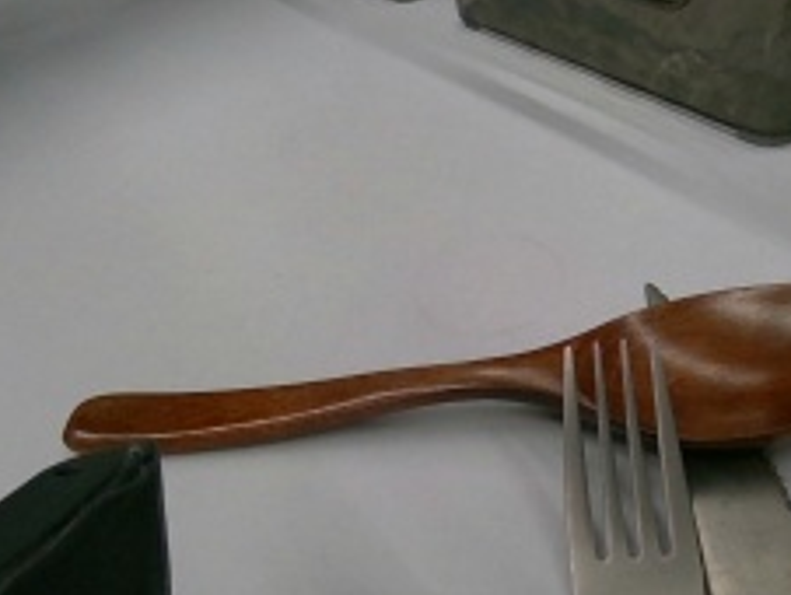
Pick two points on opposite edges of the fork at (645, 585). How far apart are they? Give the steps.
True size ≈ 2.2 cm
Edges: (576, 593), (701, 580)
Apparent size = √((701 - 576)² + (593 - 580)²) = 126 px
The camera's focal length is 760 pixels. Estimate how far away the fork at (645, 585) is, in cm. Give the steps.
Distance from the camera = focal length · true size / apparent size = 760 · 2.2 / 126 = 13.3 cm
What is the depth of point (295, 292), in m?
0.208
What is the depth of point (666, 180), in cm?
21.4
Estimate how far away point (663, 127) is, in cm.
23.1
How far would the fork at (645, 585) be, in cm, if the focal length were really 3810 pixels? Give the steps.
Distance from the camera = focal length · true size / apparent size = 3810 · 2.2 / 126 = 66.5 cm
